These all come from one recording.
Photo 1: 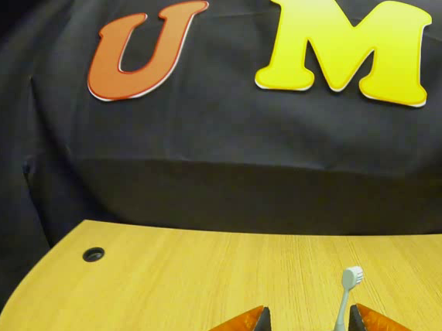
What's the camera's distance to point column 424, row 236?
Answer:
Around 39.0 centimetres.
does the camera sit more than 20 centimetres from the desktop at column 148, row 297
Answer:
Yep.
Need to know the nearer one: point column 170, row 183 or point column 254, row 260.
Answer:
Point column 254, row 260.
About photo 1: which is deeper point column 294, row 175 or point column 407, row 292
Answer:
Point column 294, row 175.
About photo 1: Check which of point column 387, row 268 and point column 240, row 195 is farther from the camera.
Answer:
Point column 240, row 195.
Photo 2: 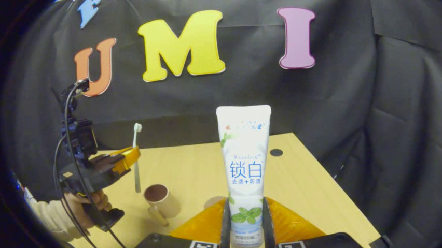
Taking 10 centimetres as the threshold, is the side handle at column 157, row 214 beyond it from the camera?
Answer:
Yep.
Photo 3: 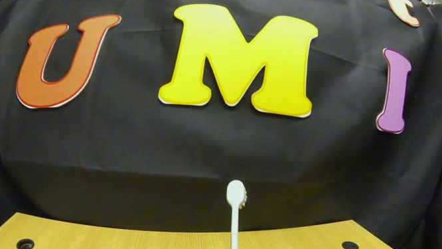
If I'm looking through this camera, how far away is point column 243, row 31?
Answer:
Around 43.7 centimetres.
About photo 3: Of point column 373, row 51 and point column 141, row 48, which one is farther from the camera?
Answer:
Point column 373, row 51.
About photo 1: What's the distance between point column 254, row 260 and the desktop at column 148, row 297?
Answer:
Around 19.7 centimetres.
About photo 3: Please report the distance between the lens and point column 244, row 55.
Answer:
Around 43.4 centimetres.
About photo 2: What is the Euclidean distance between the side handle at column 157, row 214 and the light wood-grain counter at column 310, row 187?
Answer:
Around 44.7 centimetres.
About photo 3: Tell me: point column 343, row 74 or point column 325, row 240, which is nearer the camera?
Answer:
Point column 325, row 240.
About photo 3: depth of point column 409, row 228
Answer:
Around 44.2 centimetres.
